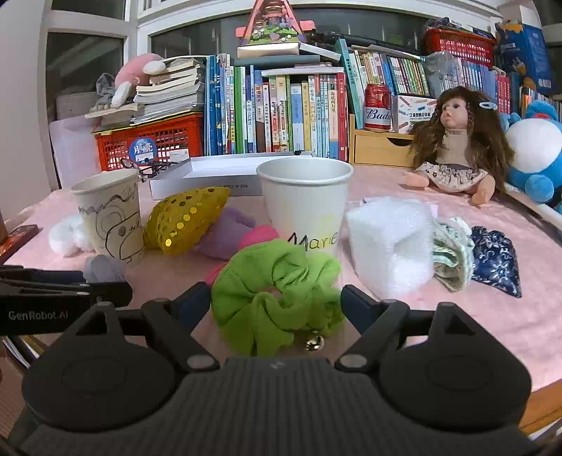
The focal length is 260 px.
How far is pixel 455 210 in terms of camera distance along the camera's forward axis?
0.337 metres

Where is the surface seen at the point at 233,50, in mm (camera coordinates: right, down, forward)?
(-164, -633, 801)

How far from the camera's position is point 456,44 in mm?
459

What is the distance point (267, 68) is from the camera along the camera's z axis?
0.579 metres

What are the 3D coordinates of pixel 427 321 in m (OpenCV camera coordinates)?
(0.053, 0.035, 0.077)

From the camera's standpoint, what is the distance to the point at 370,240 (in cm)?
17.3

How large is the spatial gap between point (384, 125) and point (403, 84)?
158 millimetres

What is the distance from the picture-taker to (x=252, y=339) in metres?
0.123

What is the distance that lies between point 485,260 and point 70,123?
0.945m

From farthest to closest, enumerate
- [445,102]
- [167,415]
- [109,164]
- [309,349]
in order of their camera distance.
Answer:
[109,164] > [445,102] > [309,349] > [167,415]

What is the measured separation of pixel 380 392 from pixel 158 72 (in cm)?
76.4

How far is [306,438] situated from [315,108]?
26.41 inches

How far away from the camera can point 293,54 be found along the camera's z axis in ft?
1.850

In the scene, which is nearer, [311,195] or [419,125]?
[311,195]

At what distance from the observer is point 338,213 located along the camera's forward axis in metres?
0.192

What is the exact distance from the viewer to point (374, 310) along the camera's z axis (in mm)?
95

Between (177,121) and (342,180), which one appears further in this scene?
(177,121)

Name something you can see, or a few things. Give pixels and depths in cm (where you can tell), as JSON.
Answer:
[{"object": "green scrunchie", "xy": [274, 291]}, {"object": "folded patterned cloth", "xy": [453, 256], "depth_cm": 16.6}, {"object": "white foam block", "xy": [390, 242], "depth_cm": 15.9}, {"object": "blue pouch", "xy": [495, 259], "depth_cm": 17.8}, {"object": "white paper cup", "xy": [305, 207], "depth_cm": 18.1}, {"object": "doll", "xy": [456, 147], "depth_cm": 40.5}]
